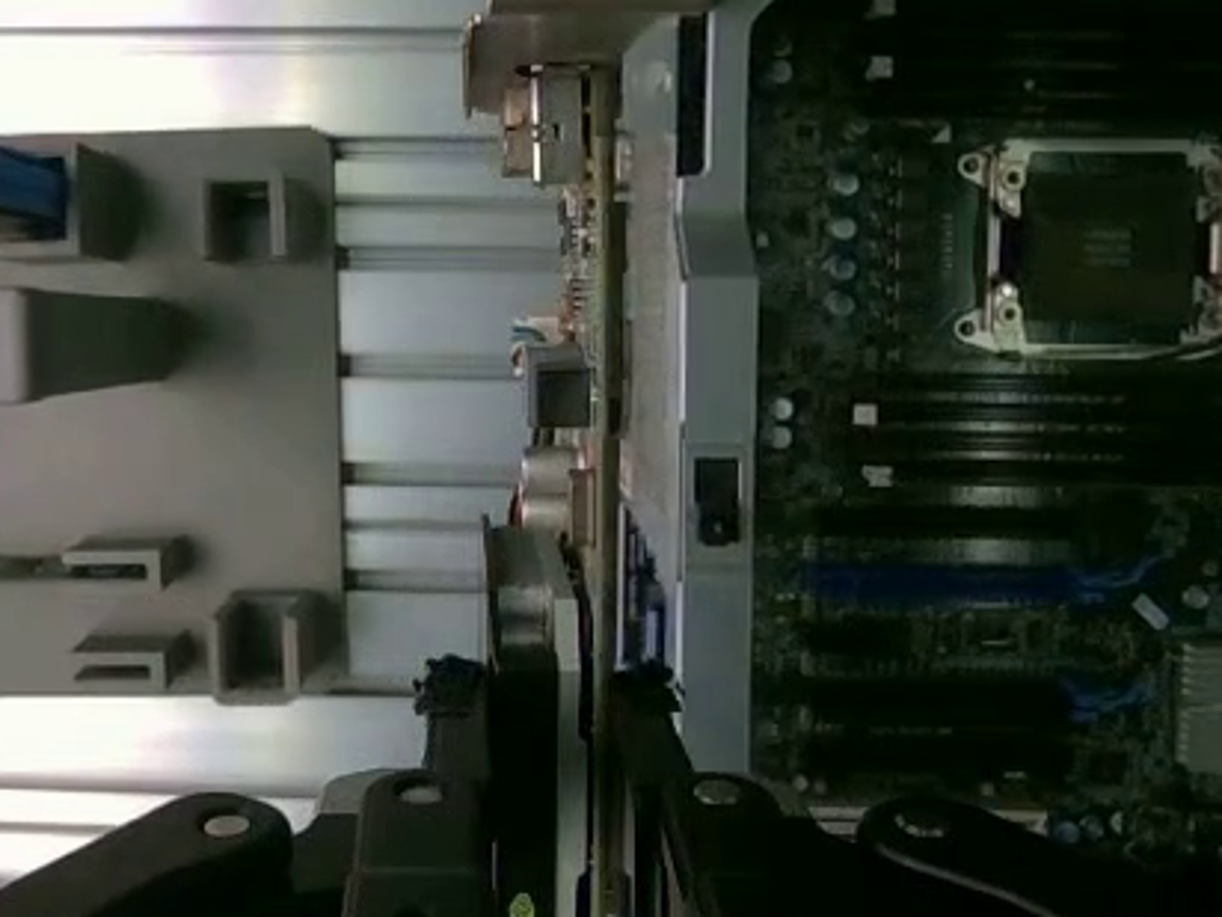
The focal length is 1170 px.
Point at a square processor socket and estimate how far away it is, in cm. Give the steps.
Position in the image: (1107, 232)
Edge pixels: (1095, 357), (1099, 141)
Apparent span = sqrt((1099 - 1095)^2 + (357 - 141)^2) = 216 px
True span ≈ 7.5 cm
Distance from the camera = focal length * true span / apparent span = 1170 * 7.5 / 216 = 40.6 cm
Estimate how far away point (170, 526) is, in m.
0.433
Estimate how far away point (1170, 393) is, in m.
0.402
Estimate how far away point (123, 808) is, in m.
0.442
